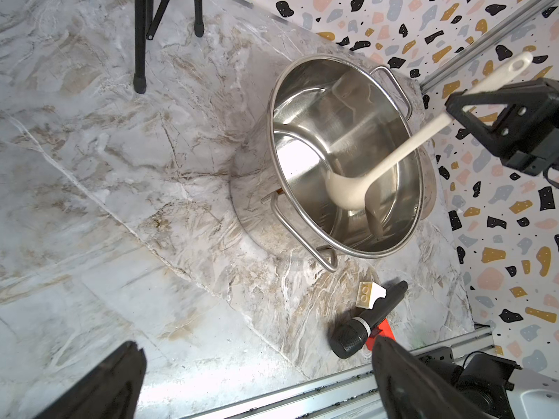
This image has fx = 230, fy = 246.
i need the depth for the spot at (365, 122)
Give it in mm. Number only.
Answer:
435
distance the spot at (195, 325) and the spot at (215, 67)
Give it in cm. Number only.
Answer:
42.1
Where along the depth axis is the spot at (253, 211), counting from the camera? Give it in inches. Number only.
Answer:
13.3
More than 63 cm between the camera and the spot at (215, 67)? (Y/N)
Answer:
N
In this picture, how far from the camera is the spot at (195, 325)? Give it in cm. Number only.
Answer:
31.9
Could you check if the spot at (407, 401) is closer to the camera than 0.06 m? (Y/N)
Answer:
N
